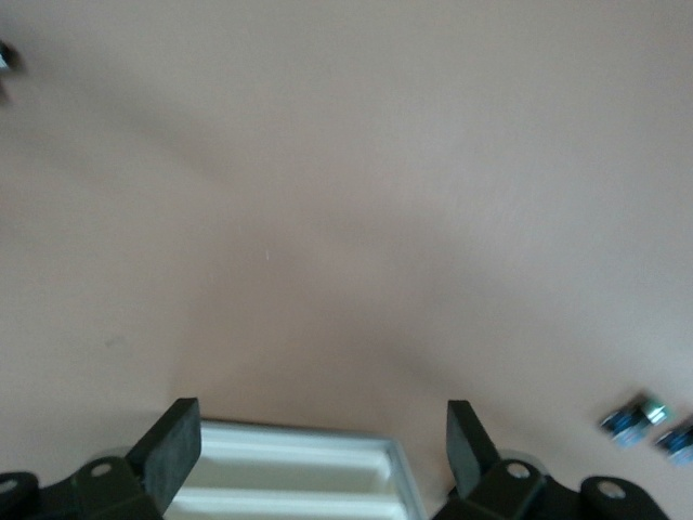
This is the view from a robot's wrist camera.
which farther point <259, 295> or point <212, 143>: point <259, 295>
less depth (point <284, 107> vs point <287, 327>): point <284, 107>
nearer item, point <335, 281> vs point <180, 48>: point <180, 48>
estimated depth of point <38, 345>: 416 mm
